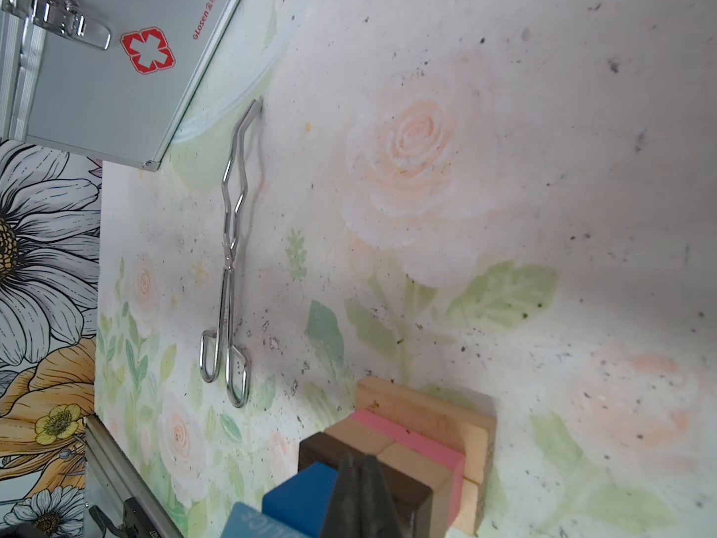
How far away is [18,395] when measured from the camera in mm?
496

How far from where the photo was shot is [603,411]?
0.131 metres

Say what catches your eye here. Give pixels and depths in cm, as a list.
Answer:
- pink bar (412, 441): 15.7 cm
- dark blue block (299, 495): 11.6 cm
- dark brown bar (414, 498): 11.8 cm

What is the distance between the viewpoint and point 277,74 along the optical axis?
25.9cm

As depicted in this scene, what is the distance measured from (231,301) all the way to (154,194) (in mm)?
203

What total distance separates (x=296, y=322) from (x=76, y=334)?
0.518 m

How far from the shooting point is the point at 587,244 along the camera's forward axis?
137 mm

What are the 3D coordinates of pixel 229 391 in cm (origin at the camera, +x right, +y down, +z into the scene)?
(-11.4, 10.2, 29.0)

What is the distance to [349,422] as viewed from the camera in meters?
0.167

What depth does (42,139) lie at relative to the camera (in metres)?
0.306

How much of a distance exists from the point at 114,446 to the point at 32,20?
0.505m

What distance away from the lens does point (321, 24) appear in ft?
0.759

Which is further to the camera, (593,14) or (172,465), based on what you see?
(172,465)

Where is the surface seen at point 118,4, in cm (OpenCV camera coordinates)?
(-17.7, -18.2, 25.6)

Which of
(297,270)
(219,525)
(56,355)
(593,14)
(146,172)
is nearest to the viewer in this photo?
(593,14)

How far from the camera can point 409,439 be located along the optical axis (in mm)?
158

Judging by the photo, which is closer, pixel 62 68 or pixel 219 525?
pixel 62 68

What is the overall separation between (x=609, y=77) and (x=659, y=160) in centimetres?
3.7
